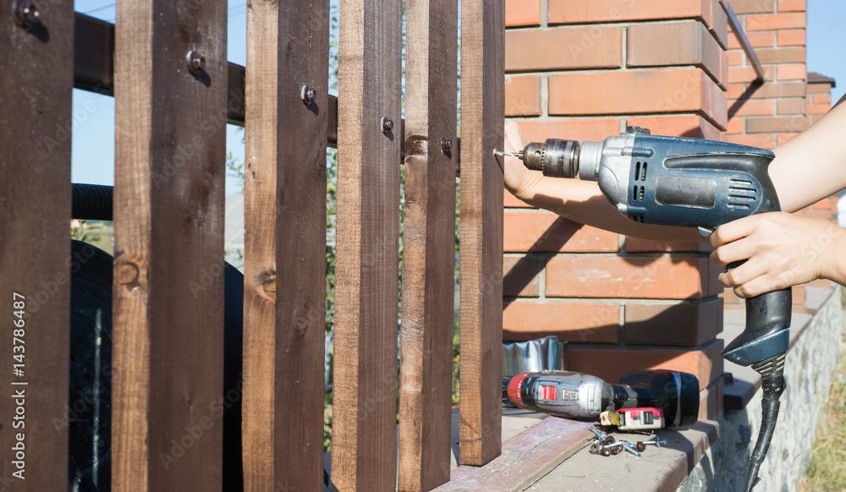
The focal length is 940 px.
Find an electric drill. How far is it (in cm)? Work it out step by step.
Location: (604, 393)
Opposite edges: (502, 390), (697, 396)
Size in the image = sqrt((697 - 502)^2 + (396 - 390)^2) = 195 px
Real size ≈ 21.5 cm
Distance from the camera = focal length * real size / size in the image = 940 * 21.5 / 195 = 103.6 cm
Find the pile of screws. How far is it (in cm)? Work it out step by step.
Location: (619, 445)
Opposite edges: (590, 445), (664, 445)
Size in the image = 664 - 590 = 74 px
Real size ≈ 7.6 cm
Distance from the camera = focal length * real size / size in the image = 940 * 7.6 / 74 = 96.5 cm
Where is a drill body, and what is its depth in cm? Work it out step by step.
Location: (681, 203)
Opposite edges: (549, 139), (790, 297)
Size in the image = sqrt((790 - 549)^2 + (297 - 139)^2) = 288 px
Real size ≈ 27.5 cm
Distance from the camera = focal length * real size / size in the image = 940 * 27.5 / 288 = 89.8 cm
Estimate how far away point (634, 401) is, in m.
1.03
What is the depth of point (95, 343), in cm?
68.2
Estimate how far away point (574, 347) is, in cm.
117.9
